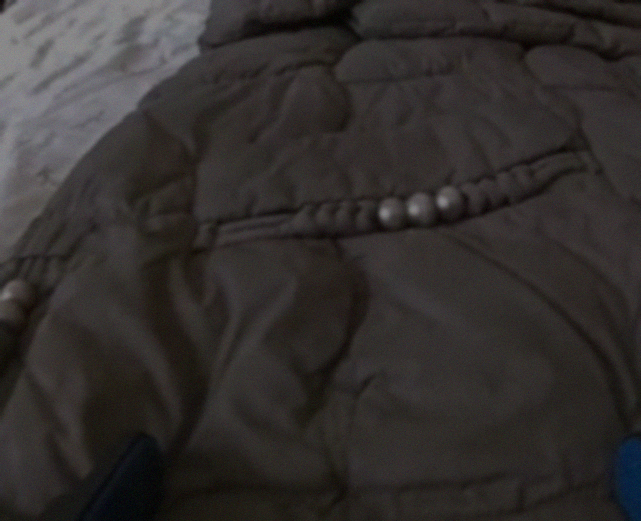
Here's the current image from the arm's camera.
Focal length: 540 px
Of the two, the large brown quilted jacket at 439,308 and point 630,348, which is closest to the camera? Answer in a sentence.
Looking at the large brown quilted jacket at 439,308 and point 630,348, what sits nearer the lens is point 630,348.
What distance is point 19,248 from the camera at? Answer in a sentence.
Point 19,248 is at a depth of 0.166 m.
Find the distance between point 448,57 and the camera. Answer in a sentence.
In camera coordinates, point 448,57 has a depth of 0.243 m.
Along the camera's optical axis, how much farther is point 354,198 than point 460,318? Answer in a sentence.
The additional distance from the camera to point 354,198, beyond point 460,318, is 0.041 m.
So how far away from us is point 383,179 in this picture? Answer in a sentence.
Relative to the camera, point 383,179 sits at a depth of 0.178 m.
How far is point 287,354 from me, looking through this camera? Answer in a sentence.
In this image, the depth of point 287,354 is roughly 0.128 m.
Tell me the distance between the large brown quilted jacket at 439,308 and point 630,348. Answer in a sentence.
Taking depth into account, the large brown quilted jacket at 439,308 and point 630,348 are 0.050 m apart.
